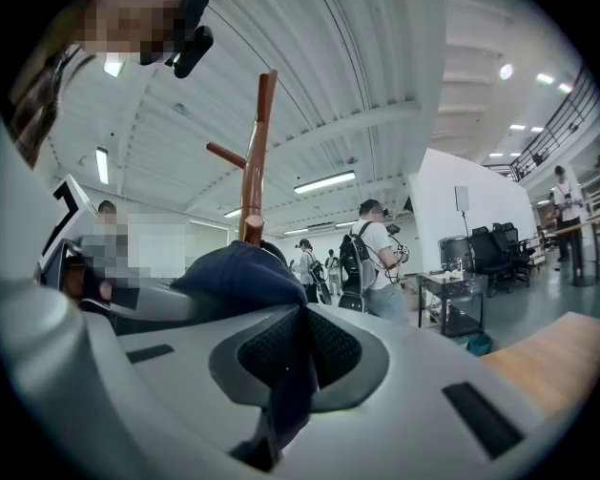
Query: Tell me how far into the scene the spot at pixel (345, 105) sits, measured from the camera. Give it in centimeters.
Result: It's 131.3 centimeters away.
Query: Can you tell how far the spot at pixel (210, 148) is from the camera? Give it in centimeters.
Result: That's 20.8 centimeters.
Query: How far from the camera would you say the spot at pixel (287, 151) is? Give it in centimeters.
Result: Roughly 191.7 centimeters.
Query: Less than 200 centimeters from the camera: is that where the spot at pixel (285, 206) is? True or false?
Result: False
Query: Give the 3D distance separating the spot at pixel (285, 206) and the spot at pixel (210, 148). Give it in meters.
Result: Around 4.207 meters.
